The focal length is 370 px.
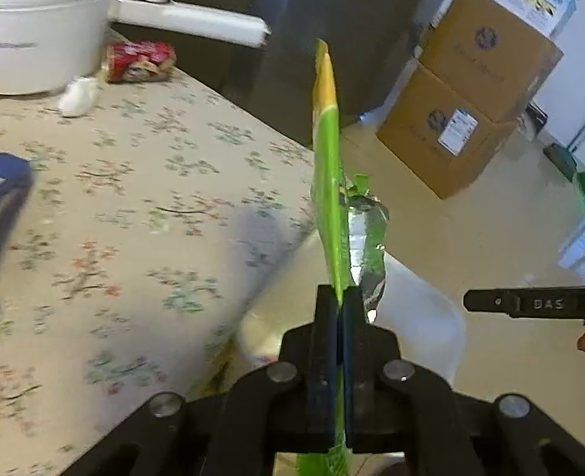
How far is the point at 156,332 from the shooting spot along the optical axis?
0.242 m

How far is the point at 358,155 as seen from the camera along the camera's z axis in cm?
109.4

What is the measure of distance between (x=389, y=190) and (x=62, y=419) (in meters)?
0.977

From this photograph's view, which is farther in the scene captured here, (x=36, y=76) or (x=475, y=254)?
(x=475, y=254)

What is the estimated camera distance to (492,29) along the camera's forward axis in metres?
0.807

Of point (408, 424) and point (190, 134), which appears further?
point (190, 134)

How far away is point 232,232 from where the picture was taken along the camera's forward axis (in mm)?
325

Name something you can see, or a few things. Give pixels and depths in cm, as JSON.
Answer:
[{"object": "flower-print tablecloth", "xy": [124, 210], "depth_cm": 29.7}]

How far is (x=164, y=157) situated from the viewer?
355mm

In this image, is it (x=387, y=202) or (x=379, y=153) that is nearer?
(x=387, y=202)

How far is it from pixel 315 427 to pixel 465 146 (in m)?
1.093

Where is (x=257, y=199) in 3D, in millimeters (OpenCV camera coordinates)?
(-35, -38, 363)

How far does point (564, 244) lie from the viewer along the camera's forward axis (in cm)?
129.0

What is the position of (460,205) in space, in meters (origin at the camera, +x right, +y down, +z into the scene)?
(0.551, -0.103, 1.135)

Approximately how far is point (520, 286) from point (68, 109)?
3.814 ft

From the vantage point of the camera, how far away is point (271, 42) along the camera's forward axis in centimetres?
52.0

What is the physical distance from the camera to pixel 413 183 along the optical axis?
110.7 cm

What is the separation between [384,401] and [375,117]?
52.63 inches
